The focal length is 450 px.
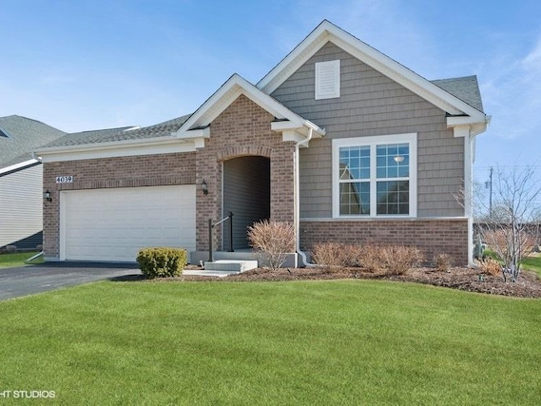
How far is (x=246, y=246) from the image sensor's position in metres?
15.1

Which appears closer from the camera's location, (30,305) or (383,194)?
(30,305)

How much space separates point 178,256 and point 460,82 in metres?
10.8

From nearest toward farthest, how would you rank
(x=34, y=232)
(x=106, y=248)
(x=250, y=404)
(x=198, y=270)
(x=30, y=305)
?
1. (x=250, y=404)
2. (x=30, y=305)
3. (x=198, y=270)
4. (x=106, y=248)
5. (x=34, y=232)

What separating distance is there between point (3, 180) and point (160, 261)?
54.5 ft

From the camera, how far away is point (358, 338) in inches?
215

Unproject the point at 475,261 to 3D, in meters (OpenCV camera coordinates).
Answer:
(5.90, 1.66, 12.78)

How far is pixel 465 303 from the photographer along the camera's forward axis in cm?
731

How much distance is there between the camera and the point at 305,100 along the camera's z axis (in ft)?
44.1

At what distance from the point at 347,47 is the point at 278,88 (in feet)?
7.86

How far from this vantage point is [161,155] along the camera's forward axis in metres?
14.3

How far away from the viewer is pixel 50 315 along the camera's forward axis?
681 cm

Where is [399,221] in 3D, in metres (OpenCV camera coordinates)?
(3.52, 0.49, 12.14)

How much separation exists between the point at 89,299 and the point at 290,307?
11.6 feet

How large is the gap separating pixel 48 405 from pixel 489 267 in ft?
30.9

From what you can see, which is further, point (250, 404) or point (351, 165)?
point (351, 165)

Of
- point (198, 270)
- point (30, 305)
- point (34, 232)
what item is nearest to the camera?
point (30, 305)

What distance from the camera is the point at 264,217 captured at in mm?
16943

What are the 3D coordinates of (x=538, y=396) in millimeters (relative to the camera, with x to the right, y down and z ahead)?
(2399, 1726, 3974)

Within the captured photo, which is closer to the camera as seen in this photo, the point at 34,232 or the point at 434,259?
the point at 434,259

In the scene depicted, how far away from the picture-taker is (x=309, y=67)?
1340 cm

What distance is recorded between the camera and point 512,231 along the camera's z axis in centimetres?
957

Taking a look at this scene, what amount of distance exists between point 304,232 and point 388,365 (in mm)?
8512
